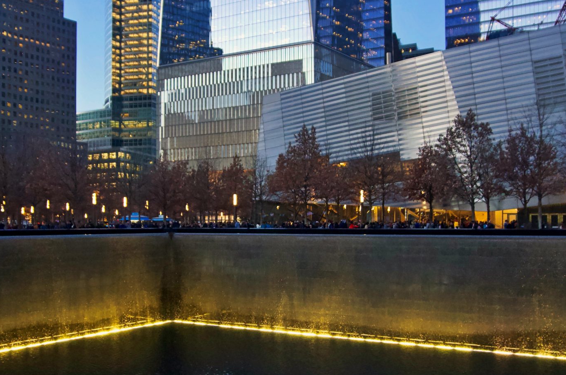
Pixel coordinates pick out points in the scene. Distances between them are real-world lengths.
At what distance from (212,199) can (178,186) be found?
3706mm

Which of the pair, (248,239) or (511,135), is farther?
(511,135)

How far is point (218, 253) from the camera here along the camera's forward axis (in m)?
27.4

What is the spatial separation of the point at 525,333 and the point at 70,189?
43108 mm

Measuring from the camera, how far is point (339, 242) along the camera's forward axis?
24.8 metres

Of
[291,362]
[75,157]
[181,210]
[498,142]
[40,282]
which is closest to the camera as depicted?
[291,362]

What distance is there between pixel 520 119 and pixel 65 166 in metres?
38.8

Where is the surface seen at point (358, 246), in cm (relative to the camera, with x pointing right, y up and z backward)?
(273, -217, -2431)

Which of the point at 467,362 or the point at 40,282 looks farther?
the point at 40,282

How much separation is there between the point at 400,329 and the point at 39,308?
1257cm

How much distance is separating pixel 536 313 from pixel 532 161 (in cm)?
2875

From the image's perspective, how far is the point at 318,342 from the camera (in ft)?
73.6

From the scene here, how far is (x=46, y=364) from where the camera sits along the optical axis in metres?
18.5

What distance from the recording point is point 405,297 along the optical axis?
75.4 feet

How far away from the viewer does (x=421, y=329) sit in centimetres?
2250

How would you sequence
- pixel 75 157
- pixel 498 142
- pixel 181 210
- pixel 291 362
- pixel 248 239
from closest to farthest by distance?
1. pixel 291 362
2. pixel 248 239
3. pixel 498 142
4. pixel 75 157
5. pixel 181 210

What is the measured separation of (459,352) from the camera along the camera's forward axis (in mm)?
20766

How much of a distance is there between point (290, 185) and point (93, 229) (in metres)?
26.7

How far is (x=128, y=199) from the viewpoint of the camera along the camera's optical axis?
73927mm

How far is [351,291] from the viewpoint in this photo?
78.6 ft

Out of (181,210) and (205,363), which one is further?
(181,210)

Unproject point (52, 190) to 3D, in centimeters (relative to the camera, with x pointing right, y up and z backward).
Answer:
(-1940, -29, -5491)

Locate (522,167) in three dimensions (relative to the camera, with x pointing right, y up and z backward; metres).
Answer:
(15.21, 1.22, -43.00)
